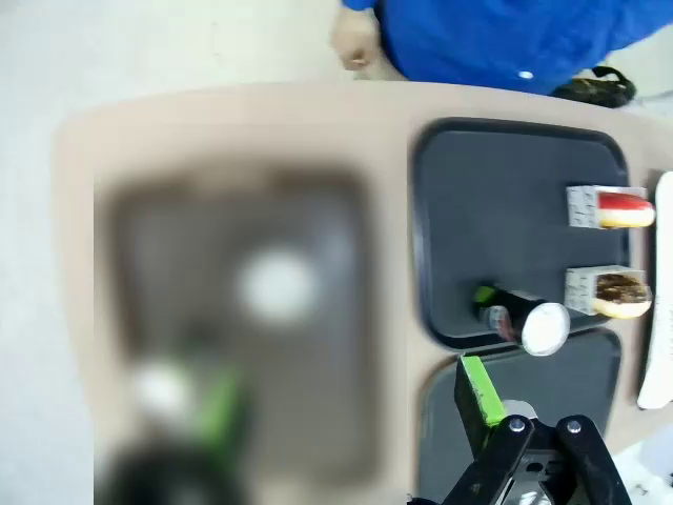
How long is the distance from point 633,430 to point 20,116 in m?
2.052

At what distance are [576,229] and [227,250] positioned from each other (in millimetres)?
429

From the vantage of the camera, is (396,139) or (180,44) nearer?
(396,139)

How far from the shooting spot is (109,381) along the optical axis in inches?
15.45

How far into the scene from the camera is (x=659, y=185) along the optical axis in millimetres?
413

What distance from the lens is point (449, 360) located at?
1.410ft

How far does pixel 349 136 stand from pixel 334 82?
0.205 feet

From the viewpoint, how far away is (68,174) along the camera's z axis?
358 millimetres

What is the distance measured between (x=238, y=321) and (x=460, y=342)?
0.254 metres

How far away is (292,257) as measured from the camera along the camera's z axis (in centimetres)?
39.4

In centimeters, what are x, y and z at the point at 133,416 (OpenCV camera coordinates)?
(-25.4, 19.8, 40.0)

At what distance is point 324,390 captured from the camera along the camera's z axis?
417mm

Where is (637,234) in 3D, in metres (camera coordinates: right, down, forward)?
(0.452, -0.035, 0.443)

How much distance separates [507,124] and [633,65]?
1412 millimetres

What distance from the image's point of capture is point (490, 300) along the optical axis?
15.09 inches

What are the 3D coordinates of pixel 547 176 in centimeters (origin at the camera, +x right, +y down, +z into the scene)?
(26.0, -10.0, 41.4)

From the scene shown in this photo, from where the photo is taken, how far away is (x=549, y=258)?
427mm

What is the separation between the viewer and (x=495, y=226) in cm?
41.4

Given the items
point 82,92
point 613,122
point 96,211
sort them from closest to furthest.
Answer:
point 96,211, point 613,122, point 82,92

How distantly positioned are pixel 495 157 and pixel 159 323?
426 millimetres

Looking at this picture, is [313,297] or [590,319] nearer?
[313,297]

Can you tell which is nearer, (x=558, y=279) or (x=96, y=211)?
(x=96, y=211)

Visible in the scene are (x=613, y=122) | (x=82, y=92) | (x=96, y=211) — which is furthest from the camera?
(x=82, y=92)
